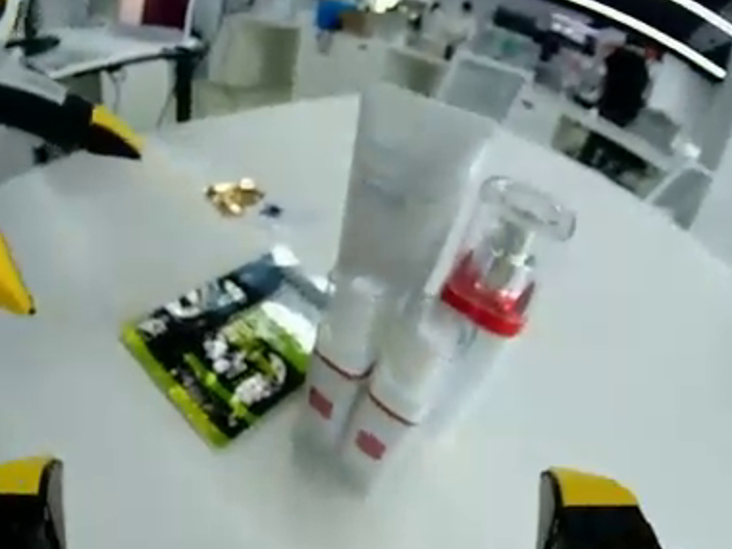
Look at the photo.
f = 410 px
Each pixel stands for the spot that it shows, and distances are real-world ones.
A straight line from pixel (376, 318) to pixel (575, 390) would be 25cm long.
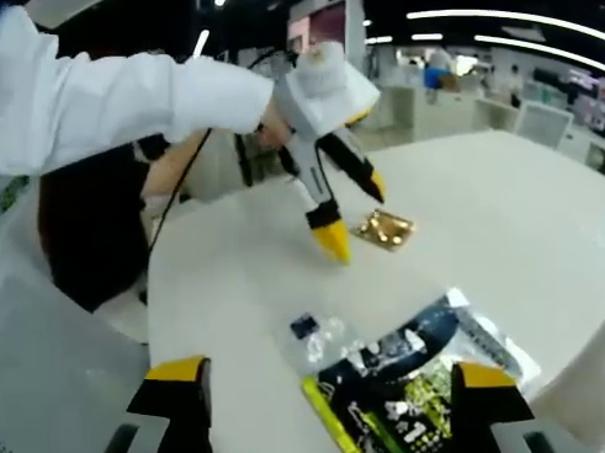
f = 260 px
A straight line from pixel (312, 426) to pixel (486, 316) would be 18cm long.
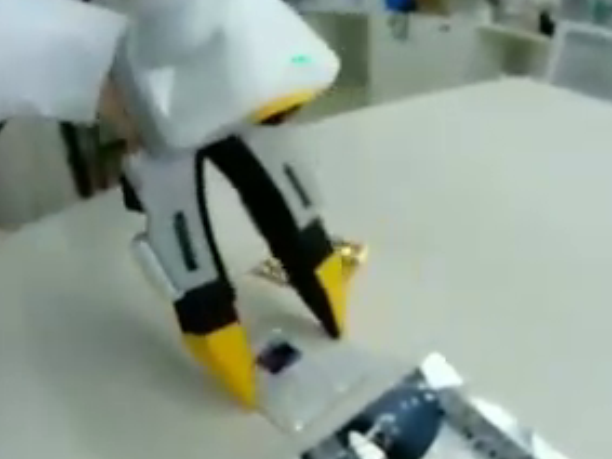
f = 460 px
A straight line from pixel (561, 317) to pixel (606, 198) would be 24cm long.
